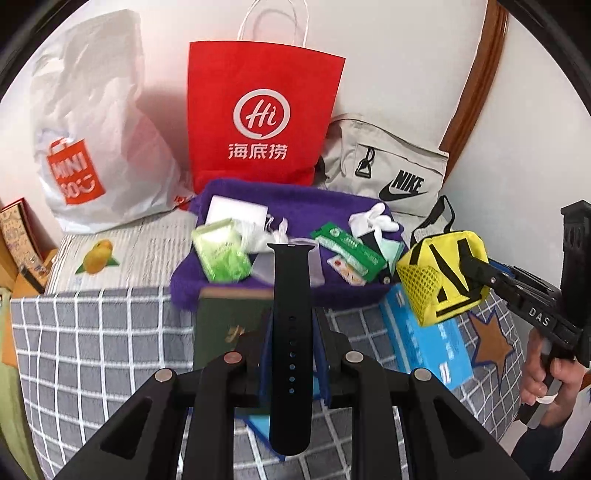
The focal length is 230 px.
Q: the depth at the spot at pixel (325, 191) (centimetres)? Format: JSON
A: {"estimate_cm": 40.3}
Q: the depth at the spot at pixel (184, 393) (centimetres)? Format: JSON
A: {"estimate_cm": 6.1}
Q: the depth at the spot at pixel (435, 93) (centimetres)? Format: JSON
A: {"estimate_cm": 41.3}
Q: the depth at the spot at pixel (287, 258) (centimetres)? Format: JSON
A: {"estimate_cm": 13.9}
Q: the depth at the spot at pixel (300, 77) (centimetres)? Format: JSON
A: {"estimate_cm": 25.3}
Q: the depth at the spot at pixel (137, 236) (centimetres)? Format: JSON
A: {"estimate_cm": 29.8}
